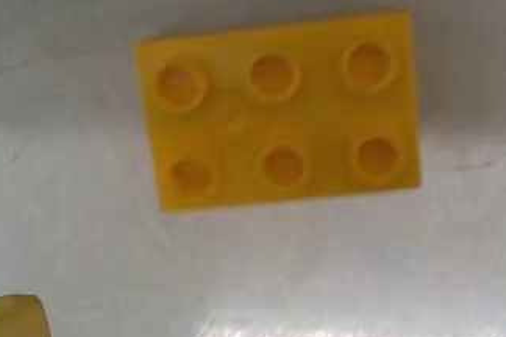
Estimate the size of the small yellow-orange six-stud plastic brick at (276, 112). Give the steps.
Physical size ≈ 4.8 cm
Endpoints: (148, 126), (416, 98)
Apparent size = √((416 − 148)² + (126 − 98)²) = 269 px
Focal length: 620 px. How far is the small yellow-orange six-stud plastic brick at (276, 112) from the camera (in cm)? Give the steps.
Distance from the camera = focal length × physical size ÷ apparent size = 620 × 4.8 ÷ 269 = 11.1 cm
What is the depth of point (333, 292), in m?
0.135
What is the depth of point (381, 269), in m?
0.133
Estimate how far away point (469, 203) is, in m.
0.130
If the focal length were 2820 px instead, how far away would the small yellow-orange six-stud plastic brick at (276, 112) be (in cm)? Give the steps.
Distance from the camera = focal length × physical size ÷ apparent size = 2820 × 4.8 ÷ 269 = 50.3 cm
